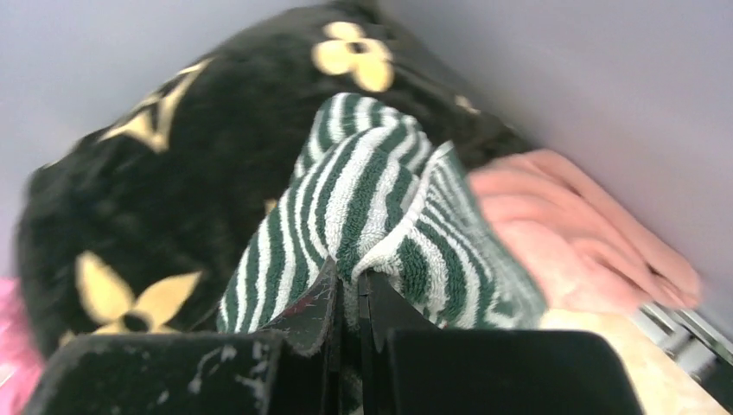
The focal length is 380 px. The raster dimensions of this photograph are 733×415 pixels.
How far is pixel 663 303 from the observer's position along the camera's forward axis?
428mm

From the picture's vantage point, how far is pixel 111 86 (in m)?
0.524

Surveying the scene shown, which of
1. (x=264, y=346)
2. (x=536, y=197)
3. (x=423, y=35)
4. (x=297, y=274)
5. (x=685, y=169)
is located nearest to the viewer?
(x=264, y=346)

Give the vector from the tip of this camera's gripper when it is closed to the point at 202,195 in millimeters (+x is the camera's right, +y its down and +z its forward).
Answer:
(-174, -36, 255)

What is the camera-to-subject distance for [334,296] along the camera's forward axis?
9.9 centimetres

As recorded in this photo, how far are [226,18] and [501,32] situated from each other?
390mm

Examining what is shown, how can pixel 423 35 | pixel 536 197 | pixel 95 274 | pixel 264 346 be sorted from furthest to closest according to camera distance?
pixel 423 35, pixel 536 197, pixel 95 274, pixel 264 346

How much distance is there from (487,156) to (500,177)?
0.032 metres

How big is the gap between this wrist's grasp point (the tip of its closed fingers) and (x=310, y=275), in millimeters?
22

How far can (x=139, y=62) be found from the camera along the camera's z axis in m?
0.523

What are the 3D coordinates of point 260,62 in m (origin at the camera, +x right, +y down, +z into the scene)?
(-0.123, -0.171, 0.431)

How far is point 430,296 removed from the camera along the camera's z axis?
130 mm

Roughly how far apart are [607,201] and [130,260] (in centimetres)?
55.6

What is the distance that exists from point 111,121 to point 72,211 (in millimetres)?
203

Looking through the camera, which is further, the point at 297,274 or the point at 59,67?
the point at 59,67

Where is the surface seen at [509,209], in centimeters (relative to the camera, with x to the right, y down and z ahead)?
(17.3, 0.0, 45.4)

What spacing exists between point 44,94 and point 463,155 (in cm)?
55.3

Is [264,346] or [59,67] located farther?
[59,67]

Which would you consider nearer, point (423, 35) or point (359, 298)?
point (359, 298)

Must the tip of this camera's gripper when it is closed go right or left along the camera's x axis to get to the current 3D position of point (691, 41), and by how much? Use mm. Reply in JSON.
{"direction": "right", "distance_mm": 248}

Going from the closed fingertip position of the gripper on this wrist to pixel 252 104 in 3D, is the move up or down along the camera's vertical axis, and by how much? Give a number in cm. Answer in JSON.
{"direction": "up", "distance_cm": 13.7}

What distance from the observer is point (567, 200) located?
1.518 ft

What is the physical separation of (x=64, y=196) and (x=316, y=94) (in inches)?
12.54

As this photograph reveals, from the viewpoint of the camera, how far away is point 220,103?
0.418 m

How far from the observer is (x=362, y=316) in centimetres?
9.0

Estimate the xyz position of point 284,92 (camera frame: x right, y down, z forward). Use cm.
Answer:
(-9.0, -13.0, 41.0)

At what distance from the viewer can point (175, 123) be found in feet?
1.374
